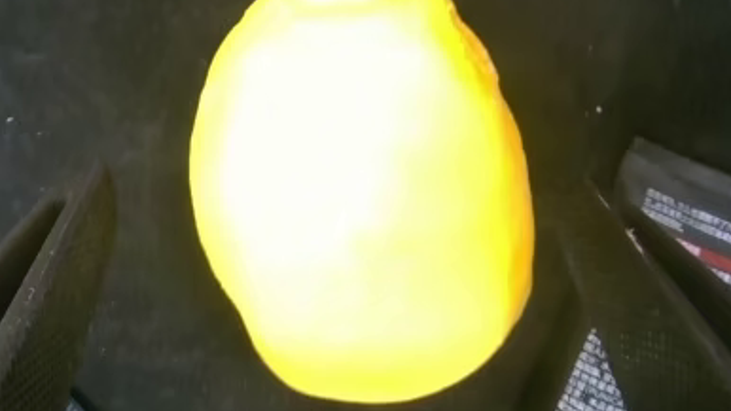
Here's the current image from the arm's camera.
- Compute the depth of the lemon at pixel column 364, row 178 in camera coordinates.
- 9.0 cm
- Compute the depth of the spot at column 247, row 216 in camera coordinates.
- 9.4 cm
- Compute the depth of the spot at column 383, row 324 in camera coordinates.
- 10.0 cm
